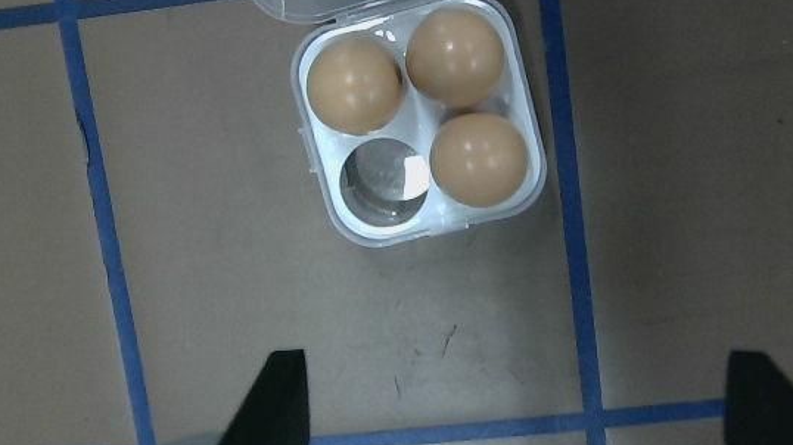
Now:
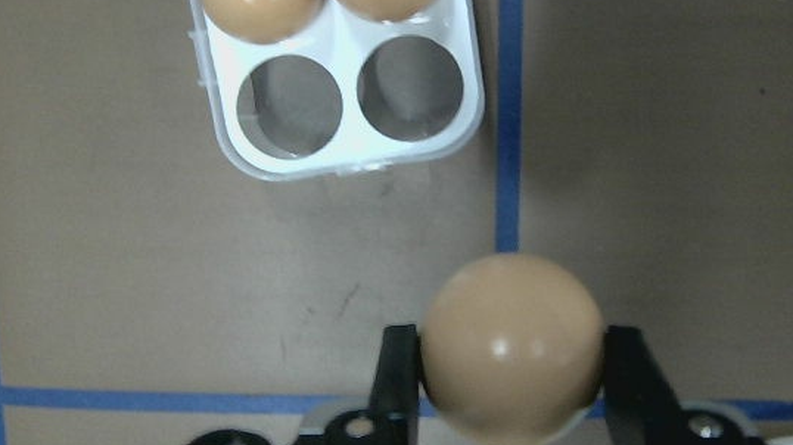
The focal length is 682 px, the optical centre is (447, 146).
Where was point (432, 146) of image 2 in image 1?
[507, 204]
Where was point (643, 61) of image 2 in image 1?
[675, 106]
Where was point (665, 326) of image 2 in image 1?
[725, 331]
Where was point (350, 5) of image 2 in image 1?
[429, 95]
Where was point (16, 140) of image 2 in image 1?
[155, 235]
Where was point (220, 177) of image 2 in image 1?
[327, 246]
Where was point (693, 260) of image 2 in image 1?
[742, 271]
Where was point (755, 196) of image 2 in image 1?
[788, 210]
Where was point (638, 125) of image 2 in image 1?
[679, 161]
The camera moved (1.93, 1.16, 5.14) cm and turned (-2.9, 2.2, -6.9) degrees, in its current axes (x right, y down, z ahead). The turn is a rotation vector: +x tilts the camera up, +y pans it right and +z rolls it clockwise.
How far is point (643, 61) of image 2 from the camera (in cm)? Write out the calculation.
Match in image 1: (675, 106)
Lens distortion: small
With the camera's turn undone = (675, 106) rotated by (2.9, -2.2, 6.9) degrees = (652, 98)
Disparity in y = 98 - 61 = 37 px
Pixels from centre = 98 - 146 = -48 px
Depth = (focal length · move down - pixels from centre · move ahead) / disparity = (682 · 1.16 - (-48) · 5.14) / 37 = (791.12 - (-246.72)) / 37 = 1037.84 / 37 = 28.0 cm
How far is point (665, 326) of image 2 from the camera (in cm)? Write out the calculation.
Match in image 1: (725, 331)
Lens distortion: small
With the camera's turn undone = (725, 331) rotated by (2.9, -2.2, 6.9) degrees = (670, 322)
Disparity in x = 670 - 665 = 5 px, too small to triangulate
Depth ≈ 29.3 cm
